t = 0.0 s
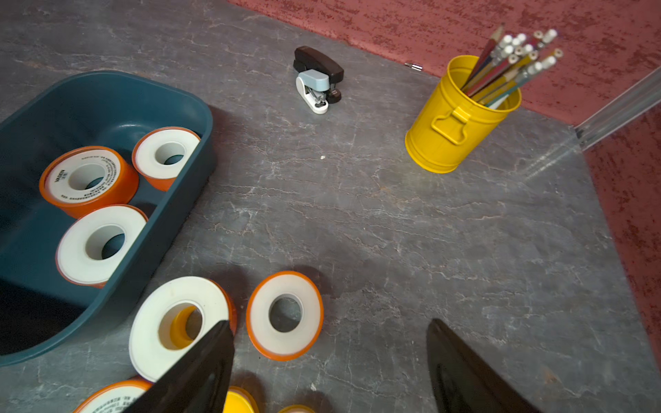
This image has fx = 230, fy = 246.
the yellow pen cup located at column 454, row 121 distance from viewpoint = 27.8 cm
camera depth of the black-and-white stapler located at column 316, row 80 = 33.1 cm
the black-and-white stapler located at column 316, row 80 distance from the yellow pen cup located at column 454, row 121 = 19.0 cm
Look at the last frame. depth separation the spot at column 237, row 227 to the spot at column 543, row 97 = 21.5 cm
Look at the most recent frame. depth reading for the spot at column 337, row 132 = 35.8 cm
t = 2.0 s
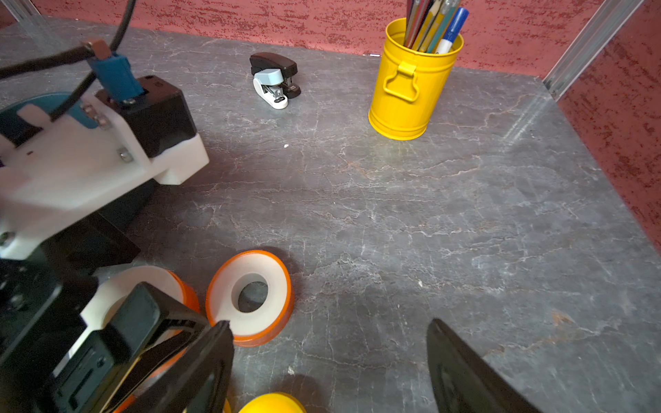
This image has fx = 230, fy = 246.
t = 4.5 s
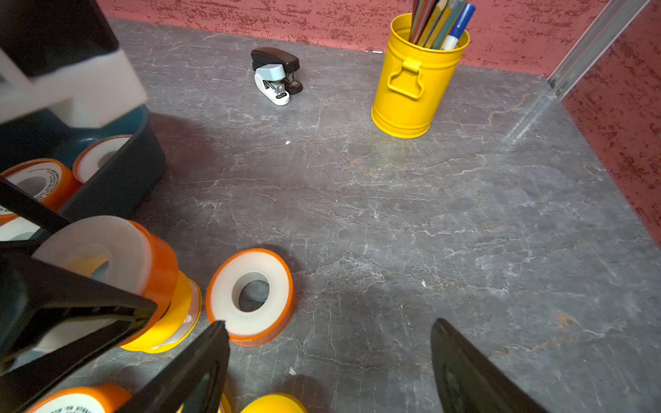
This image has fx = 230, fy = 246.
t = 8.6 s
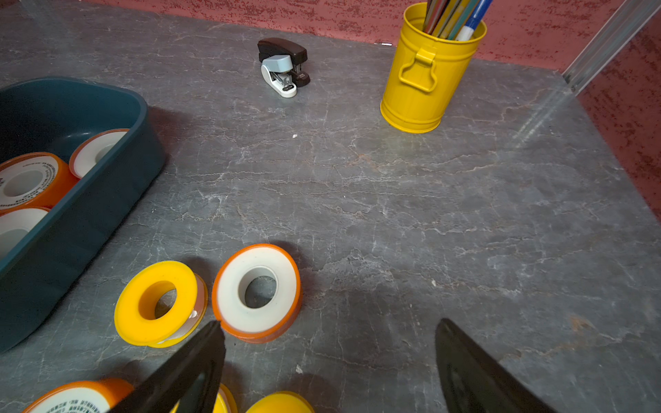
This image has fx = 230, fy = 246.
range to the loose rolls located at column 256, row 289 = 21.1 cm
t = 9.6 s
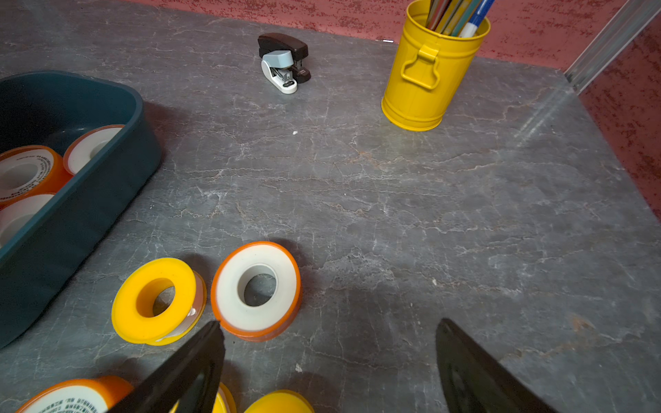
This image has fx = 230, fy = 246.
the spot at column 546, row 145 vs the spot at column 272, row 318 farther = The spot at column 546, row 145
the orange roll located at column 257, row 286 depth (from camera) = 21.1 cm
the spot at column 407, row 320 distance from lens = 20.2 cm
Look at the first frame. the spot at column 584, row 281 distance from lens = 30.6 cm
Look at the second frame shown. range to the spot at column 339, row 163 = 31.5 cm
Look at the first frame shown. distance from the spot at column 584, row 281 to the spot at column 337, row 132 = 38.4 cm
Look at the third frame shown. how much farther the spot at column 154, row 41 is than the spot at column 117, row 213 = 23.0 cm
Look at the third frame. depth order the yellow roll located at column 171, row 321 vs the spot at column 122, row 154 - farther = The spot at column 122, row 154
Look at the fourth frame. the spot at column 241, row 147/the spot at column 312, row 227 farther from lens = The spot at column 241, row 147
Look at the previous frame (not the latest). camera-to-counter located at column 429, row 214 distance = 26.2 cm
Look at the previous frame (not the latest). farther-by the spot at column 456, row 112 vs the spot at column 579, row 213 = 9.2 cm
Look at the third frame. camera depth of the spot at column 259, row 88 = 38.5 cm
